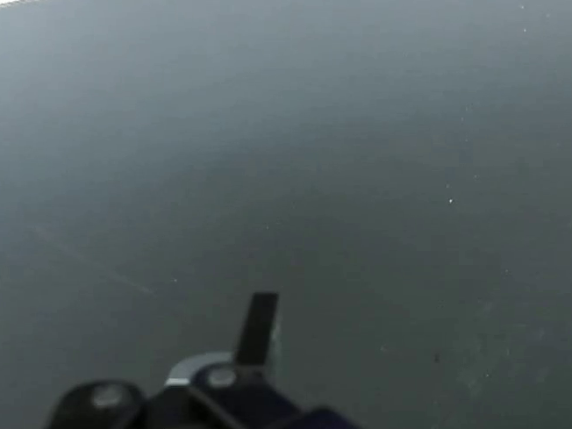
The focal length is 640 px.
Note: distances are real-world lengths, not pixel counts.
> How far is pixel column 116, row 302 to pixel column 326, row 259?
181 mm
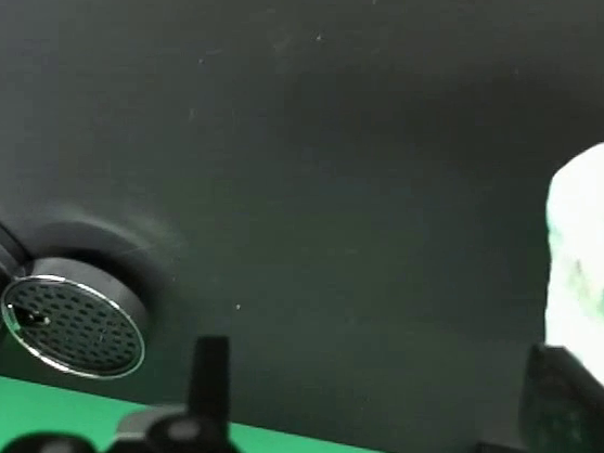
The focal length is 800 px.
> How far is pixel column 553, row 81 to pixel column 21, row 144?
259 mm
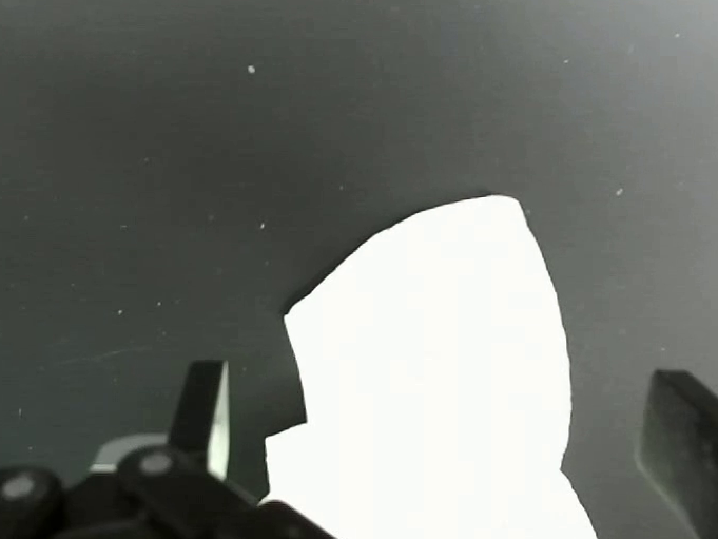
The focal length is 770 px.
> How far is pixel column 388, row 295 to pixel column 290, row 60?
100 mm
